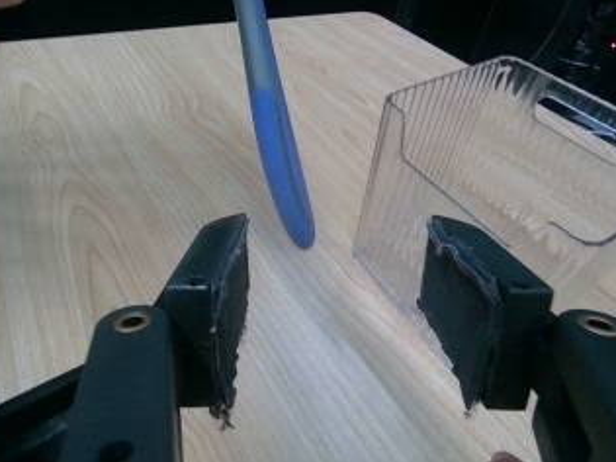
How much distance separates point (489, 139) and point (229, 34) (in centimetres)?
37.5

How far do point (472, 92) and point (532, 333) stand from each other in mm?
189

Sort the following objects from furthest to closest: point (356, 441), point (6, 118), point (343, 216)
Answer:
point (6, 118)
point (343, 216)
point (356, 441)

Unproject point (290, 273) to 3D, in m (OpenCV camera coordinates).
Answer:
(-0.011, 0.025, 0.252)

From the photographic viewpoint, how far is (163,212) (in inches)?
10.80

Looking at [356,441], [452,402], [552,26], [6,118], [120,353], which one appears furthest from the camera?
[552,26]

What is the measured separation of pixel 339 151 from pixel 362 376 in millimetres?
197

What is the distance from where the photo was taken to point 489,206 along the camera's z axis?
263mm

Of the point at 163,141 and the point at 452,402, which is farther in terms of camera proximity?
the point at 163,141

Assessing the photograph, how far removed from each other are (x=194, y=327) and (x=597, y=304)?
0.280m

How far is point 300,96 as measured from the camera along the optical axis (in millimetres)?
414

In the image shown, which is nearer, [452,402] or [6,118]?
[452,402]

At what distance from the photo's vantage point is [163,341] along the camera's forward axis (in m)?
0.064

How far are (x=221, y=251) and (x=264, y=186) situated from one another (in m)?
0.227

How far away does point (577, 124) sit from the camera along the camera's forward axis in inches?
9.83

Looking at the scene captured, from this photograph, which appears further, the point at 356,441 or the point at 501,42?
the point at 501,42

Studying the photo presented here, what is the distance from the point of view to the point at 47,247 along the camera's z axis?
0.241 m

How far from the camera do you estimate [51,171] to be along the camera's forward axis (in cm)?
28.8

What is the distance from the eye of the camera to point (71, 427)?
4.9cm

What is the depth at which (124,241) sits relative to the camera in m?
0.252

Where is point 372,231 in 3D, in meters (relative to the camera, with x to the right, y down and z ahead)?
(0.036, 0.001, 0.241)

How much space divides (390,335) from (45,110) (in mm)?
322

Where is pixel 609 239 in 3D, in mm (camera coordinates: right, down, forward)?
(99, 3, 142)
